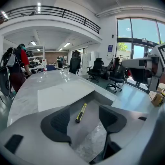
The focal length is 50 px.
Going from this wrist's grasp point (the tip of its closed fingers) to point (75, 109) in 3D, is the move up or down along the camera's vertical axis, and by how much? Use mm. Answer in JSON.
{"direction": "down", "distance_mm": 64}

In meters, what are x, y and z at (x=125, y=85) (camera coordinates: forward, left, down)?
(2.106, -2.330, 0.185)

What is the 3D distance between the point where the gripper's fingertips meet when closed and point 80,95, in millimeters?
84

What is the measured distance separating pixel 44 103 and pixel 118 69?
2.373m

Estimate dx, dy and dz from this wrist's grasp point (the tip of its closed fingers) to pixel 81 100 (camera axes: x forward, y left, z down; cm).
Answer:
(14.1, 1.8, 4.0)

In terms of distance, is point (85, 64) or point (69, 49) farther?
point (69, 49)

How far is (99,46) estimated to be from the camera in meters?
2.863

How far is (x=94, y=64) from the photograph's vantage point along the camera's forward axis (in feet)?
7.883

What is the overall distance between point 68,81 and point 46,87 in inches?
7.81

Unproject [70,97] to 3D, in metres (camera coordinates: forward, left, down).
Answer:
(0.173, 0.043, 0.056)

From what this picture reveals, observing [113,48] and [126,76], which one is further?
[113,48]

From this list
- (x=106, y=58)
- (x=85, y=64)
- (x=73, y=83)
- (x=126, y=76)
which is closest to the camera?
(x=73, y=83)

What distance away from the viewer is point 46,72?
29.90 inches

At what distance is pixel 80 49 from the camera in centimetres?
441.6

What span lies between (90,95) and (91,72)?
194.8 centimetres

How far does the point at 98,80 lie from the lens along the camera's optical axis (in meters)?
2.585

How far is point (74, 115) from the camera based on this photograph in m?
0.170

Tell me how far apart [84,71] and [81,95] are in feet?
13.132

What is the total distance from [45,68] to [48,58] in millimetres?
5179

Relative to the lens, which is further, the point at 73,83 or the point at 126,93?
the point at 126,93

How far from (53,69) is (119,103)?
4.614 feet

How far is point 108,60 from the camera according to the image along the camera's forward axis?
271.8 cm

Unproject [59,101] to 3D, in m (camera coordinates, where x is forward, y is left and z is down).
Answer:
(0.149, 0.075, 0.064)

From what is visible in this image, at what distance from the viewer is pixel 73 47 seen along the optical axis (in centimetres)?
454.5

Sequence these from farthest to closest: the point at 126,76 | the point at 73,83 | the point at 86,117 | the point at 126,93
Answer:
the point at 126,93, the point at 126,76, the point at 73,83, the point at 86,117

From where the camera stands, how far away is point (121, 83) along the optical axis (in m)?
2.336

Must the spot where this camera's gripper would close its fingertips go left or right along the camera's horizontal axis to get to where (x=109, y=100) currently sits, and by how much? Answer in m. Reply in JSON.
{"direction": "right", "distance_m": 0.105}
